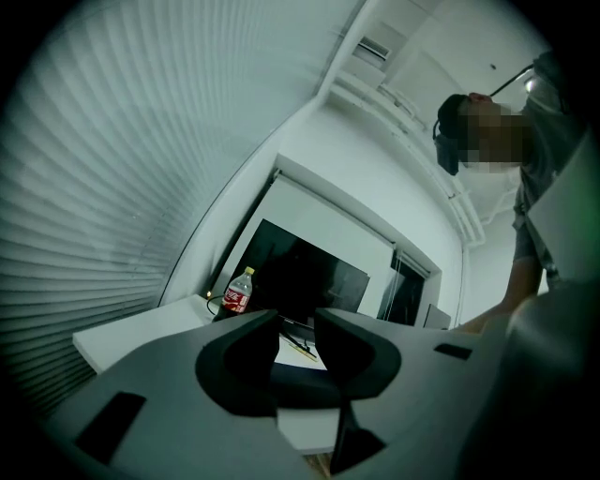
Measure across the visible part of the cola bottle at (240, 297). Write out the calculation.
Actual span ≈ 7.5 cm
Opposite edges: (226, 291), (248, 301)
Span in the image = √((248 − 226)² + (301 − 291)²) = 24 px
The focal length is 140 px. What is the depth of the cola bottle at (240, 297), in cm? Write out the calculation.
Distance from the camera = focal length × actual span / span in the image = 140 × 7.5 / 24 = 43.8 cm
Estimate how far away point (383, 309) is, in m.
1.167
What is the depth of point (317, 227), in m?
1.058
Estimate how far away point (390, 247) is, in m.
1.242
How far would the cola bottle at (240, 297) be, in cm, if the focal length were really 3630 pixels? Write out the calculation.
Distance from the camera = focal length × actual span / span in the image = 3630 × 7.5 / 24 = 1134.4 cm
